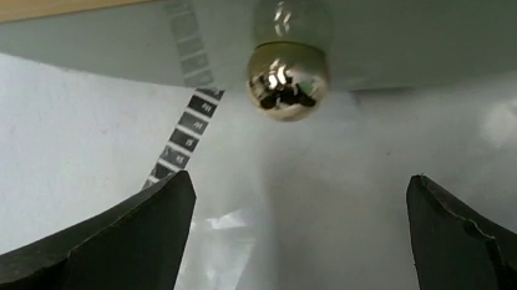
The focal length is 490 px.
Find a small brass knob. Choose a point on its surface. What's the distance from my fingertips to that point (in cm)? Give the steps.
Where the fingertips would meet: at (298, 187), depth ≈ 14.9 cm
Small brass knob: at (287, 72), depth ≈ 11.4 cm
Forward = object depth - fingertip depth = 11.4 - 14.9 = -3.5 cm
Right of the fingertips ≈ -0.1 cm
Down from the fingertips ≈ -3.1 cm
Distance = √(forward² + right² + down²) = √((-3.5)² + (-0.1)² + (-3.1)²) = 4.7 cm
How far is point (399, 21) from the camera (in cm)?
10.6
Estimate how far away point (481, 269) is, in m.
0.09
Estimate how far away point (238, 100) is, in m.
0.20
